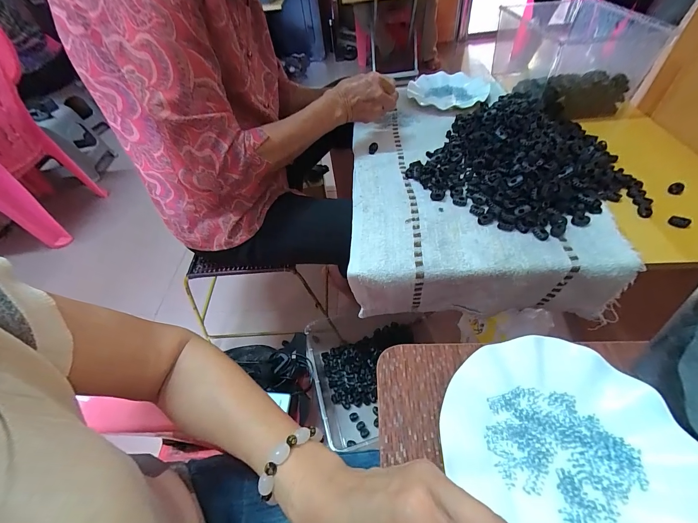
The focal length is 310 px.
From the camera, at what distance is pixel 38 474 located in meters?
0.165

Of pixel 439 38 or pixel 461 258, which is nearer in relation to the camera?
pixel 461 258

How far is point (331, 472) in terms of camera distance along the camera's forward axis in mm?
204

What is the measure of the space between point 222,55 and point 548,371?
58.5 cm

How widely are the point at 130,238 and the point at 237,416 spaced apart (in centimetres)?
201.7

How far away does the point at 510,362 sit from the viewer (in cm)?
28.8

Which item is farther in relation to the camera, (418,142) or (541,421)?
(418,142)

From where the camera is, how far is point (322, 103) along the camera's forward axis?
505mm

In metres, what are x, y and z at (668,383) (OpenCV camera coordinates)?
(0.268, 0.102, 0.261)

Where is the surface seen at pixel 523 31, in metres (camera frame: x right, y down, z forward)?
(0.916, -1.206, 1.631)

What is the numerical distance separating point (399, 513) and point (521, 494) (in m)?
0.138

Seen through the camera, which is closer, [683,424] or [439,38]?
[683,424]

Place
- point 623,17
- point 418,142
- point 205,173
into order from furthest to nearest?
point 623,17, point 418,142, point 205,173

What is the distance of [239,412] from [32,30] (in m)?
1.906

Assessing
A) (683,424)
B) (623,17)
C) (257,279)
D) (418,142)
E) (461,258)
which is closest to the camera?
(683,424)

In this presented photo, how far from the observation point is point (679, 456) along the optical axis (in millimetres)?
234

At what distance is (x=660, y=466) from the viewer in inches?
9.20

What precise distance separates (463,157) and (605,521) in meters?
0.488

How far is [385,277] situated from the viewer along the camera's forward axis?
424 millimetres

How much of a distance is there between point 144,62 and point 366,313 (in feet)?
1.525

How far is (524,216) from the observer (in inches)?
17.46

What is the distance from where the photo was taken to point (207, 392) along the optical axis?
275mm

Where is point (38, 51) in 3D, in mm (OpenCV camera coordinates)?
(-1302, -883, 1306)
